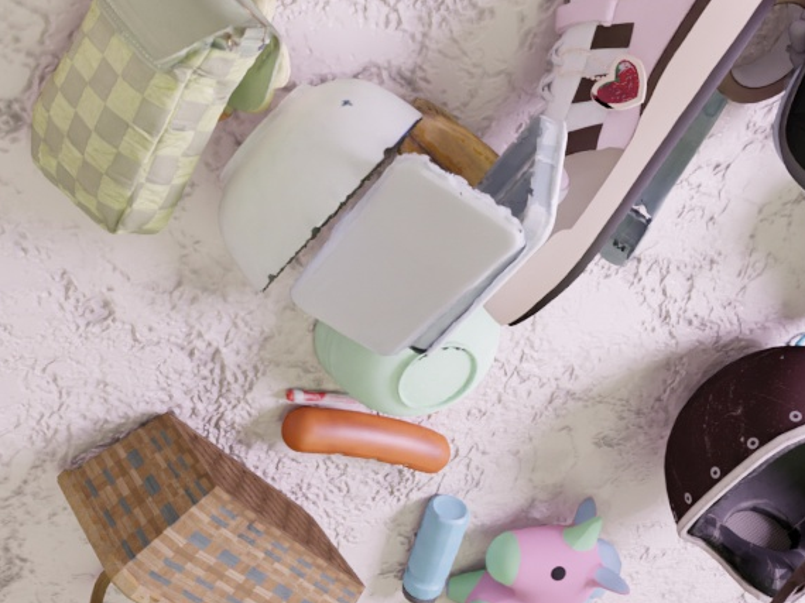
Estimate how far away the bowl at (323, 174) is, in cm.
82.2
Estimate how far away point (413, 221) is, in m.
0.793
